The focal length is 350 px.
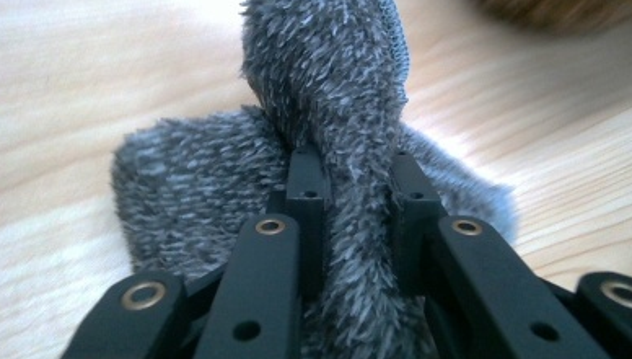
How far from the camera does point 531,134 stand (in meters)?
0.159

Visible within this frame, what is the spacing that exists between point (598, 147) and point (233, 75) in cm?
17.1

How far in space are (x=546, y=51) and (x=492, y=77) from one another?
45mm

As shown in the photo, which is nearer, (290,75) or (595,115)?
(290,75)

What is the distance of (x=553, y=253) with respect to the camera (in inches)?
5.20

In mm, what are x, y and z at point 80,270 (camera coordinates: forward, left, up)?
(110, 73, -28)

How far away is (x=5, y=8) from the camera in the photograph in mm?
155

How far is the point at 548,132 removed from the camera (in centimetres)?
16.1

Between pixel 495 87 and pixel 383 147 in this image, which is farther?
pixel 495 87

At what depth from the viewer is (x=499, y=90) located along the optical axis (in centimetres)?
17.0

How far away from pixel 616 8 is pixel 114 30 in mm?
237

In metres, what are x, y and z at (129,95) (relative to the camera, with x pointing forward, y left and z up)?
(0.142, 0.074, 0.033)

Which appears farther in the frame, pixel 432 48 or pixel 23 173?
pixel 432 48

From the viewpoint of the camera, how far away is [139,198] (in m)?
0.101

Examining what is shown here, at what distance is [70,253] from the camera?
0.368 ft

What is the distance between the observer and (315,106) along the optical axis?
3.76 inches

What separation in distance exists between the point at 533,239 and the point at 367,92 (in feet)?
0.307

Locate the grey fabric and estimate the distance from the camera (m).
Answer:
(346, 147), 0.091 m
